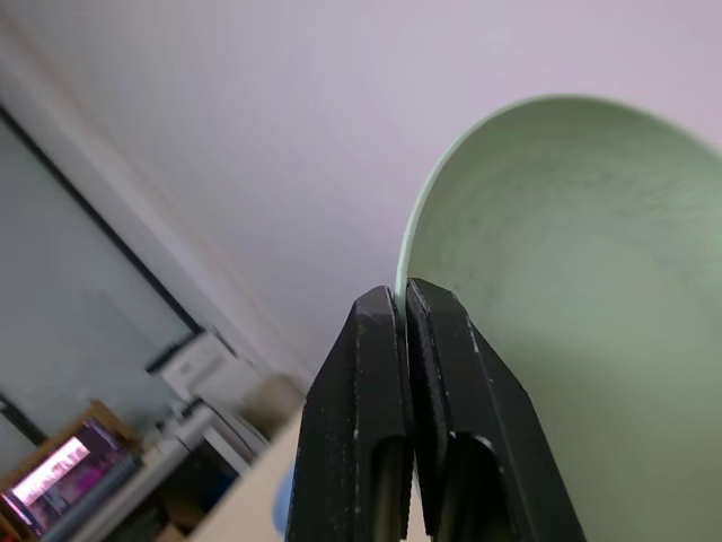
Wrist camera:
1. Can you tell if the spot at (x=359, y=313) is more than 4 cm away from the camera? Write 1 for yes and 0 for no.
1
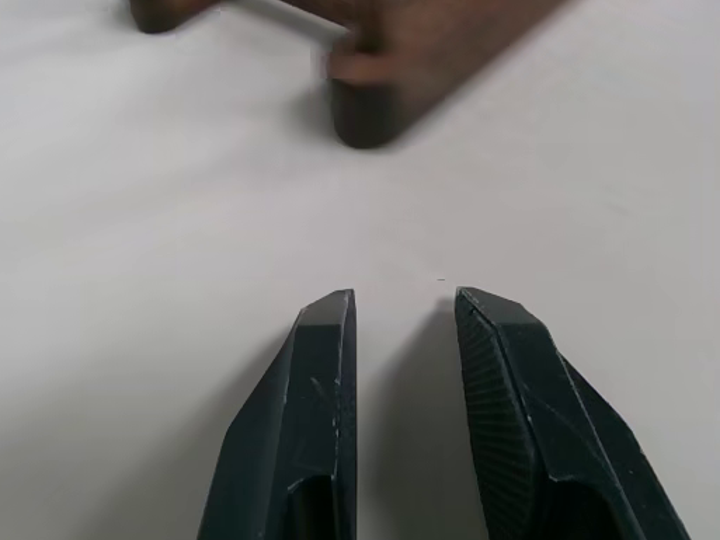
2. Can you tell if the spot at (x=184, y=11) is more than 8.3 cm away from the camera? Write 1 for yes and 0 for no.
1
